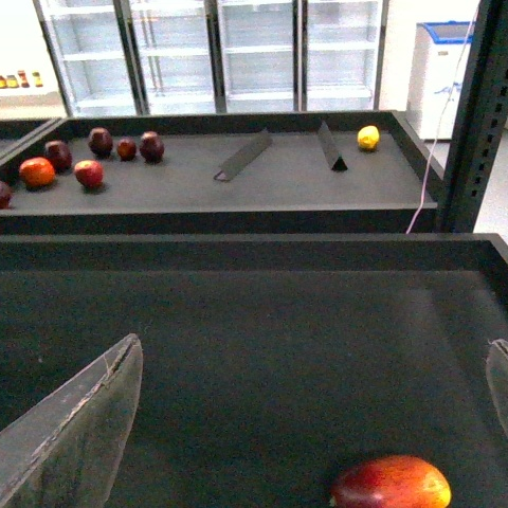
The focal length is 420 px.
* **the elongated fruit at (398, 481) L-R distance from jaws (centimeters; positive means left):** -11.1
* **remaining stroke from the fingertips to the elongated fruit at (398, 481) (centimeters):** 17.7
